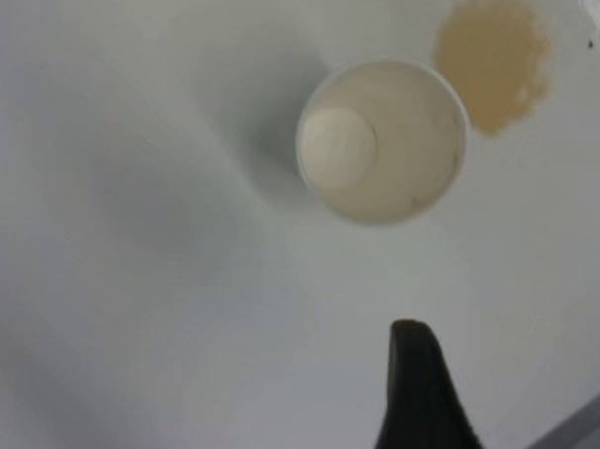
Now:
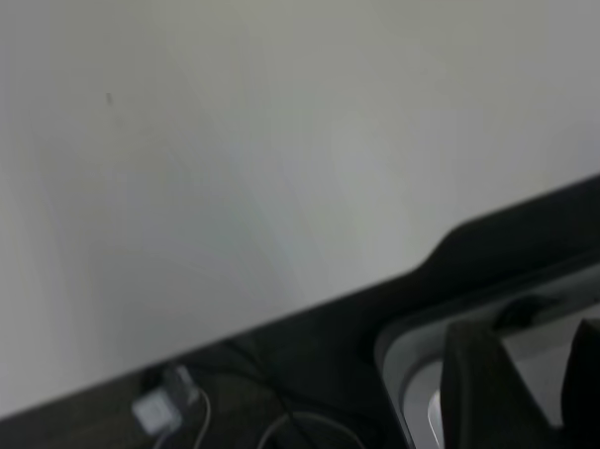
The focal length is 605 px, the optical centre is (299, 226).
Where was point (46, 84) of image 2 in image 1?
out of view
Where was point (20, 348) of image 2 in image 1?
out of view
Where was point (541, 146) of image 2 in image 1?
[556, 393]
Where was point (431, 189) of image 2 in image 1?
out of view
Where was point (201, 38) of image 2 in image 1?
[159, 393]
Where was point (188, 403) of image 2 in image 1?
out of view
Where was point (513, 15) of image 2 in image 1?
[493, 264]
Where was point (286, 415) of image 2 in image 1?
out of view
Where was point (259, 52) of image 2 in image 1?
[231, 387]
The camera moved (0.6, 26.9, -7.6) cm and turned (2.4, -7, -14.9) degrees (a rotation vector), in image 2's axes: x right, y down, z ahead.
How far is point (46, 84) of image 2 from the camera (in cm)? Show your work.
Same point in image 1: out of view, so can't triangulate
Estimated depth ≈ 50.5 cm
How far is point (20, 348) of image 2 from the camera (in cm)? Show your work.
Same point in image 1: out of view, so can't triangulate
Estimated depth ≈ 50.9 cm
